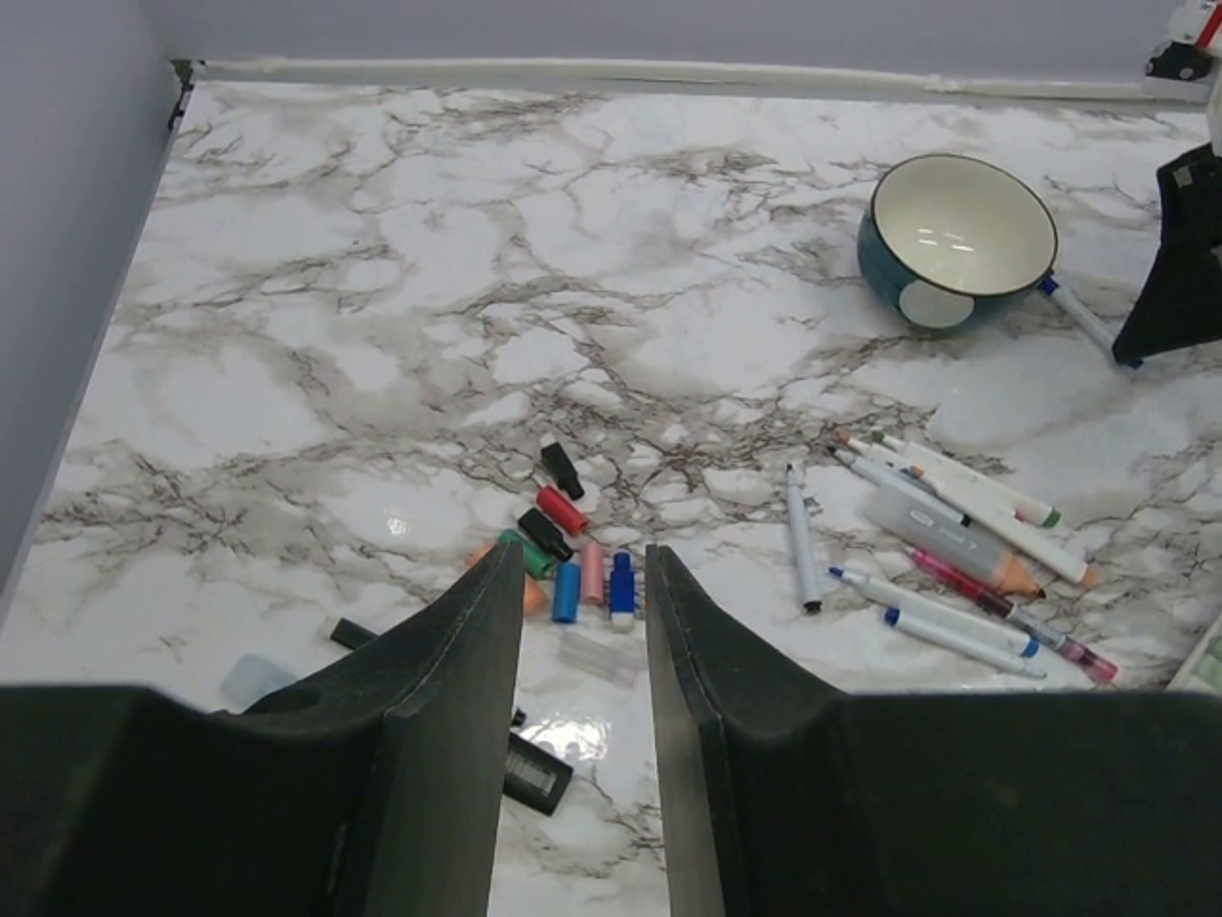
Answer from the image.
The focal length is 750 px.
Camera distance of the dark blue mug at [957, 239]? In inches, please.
20

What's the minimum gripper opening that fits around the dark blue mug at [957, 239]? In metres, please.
0.11

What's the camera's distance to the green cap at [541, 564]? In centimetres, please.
39

